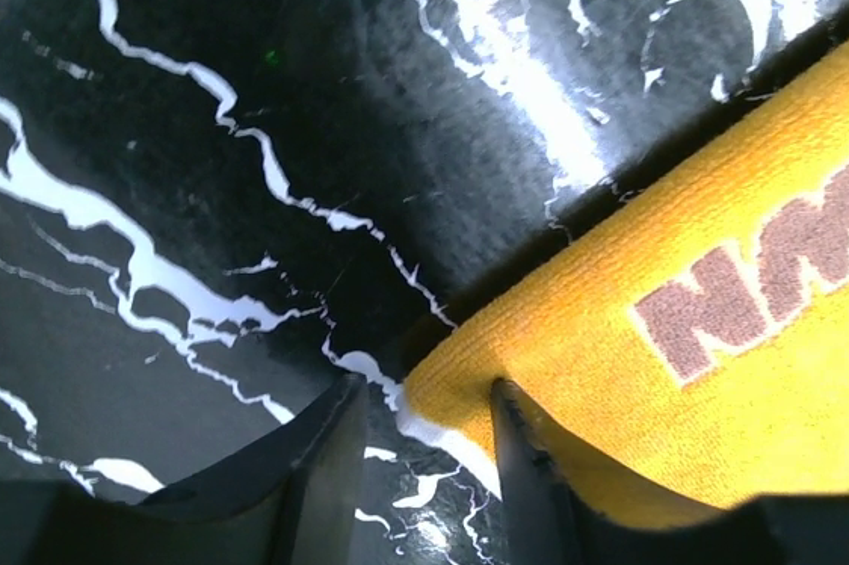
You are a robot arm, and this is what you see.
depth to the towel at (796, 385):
6.3 in
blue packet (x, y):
no blue packet in view
